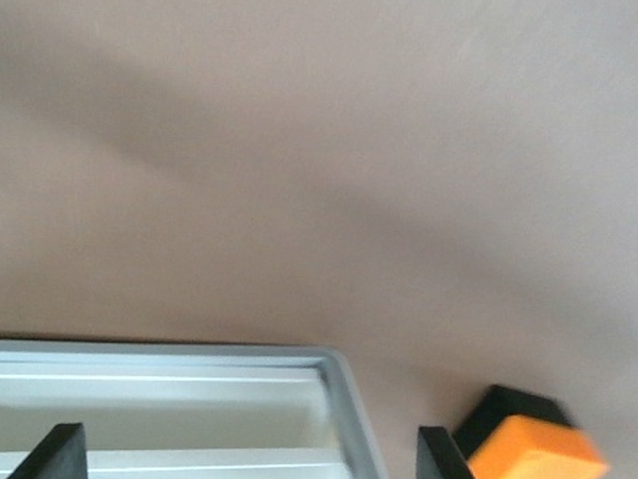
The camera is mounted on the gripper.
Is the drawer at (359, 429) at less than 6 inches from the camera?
No
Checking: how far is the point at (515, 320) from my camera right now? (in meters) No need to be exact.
Approx. 0.41 meters
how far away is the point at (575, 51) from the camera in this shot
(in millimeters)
Approx. 311 millimeters
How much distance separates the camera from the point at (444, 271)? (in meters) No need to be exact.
Approx. 0.38 meters
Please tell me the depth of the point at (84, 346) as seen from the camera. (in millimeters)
Approx. 348 millimeters
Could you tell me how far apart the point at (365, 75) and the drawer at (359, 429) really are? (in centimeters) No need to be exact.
Approx. 20 centimeters
